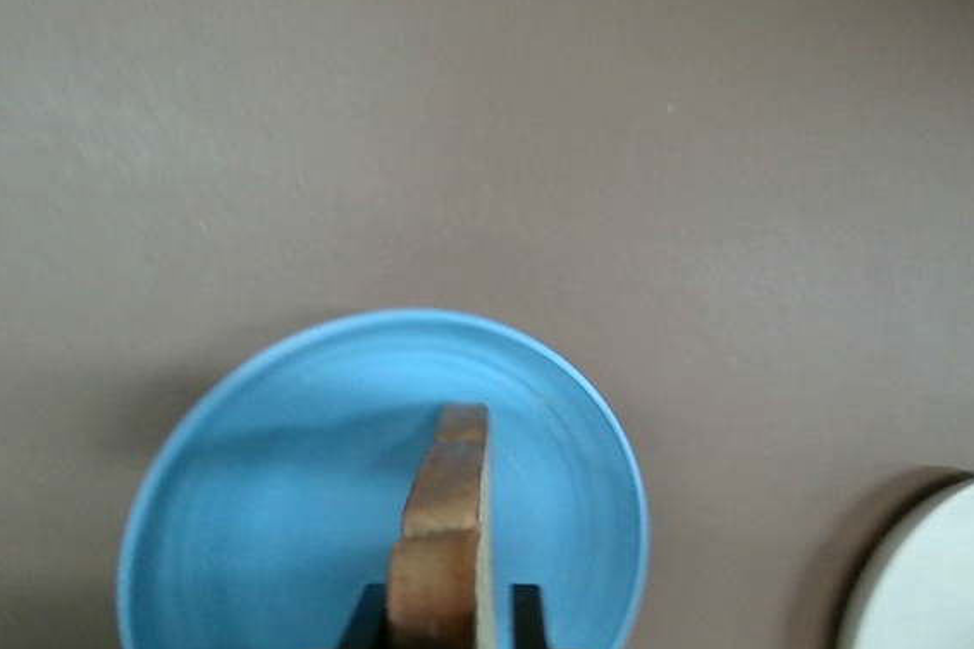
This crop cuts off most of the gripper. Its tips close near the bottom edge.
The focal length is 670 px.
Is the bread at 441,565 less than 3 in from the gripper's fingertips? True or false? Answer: True.
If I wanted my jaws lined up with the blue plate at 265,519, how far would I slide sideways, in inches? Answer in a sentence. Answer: Relative to the jaws, the side-to-side position of the blue plate at 265,519 is 3 in to the left.
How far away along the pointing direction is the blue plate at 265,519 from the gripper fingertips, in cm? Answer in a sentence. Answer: For the fingertips to be even with the blue plate at 265,519, the arm must advance 8 cm.
